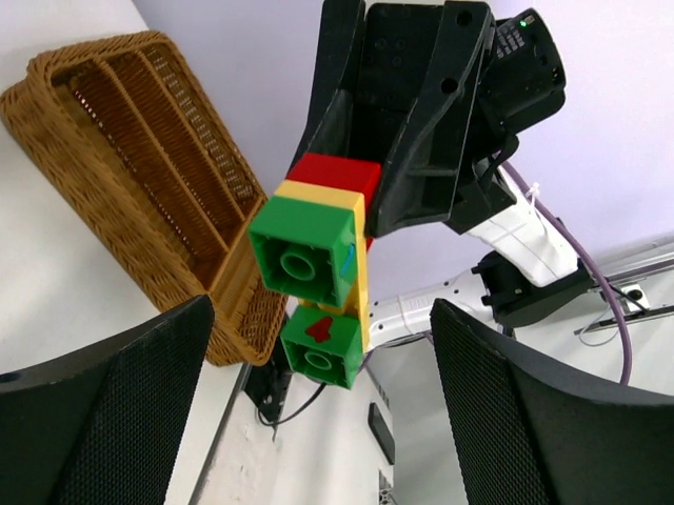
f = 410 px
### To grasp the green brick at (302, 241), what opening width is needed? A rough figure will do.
4 centimetres

